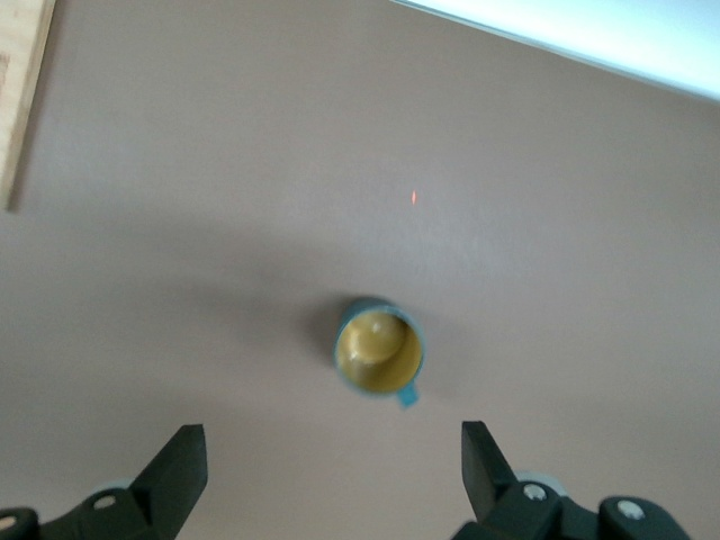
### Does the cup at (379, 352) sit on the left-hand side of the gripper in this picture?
no

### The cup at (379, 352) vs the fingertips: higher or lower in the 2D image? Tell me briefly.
In the 2D image, the cup at (379, 352) appears higher than the fingertips.

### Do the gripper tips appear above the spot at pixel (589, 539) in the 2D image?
Yes.

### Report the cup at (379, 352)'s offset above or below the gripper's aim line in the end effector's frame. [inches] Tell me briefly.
Move the gripper 2.6 in down.

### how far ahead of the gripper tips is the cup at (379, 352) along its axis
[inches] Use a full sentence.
Along the tool axis, the cup at (379, 352) sits beyond the tool tip by 12.2 in.

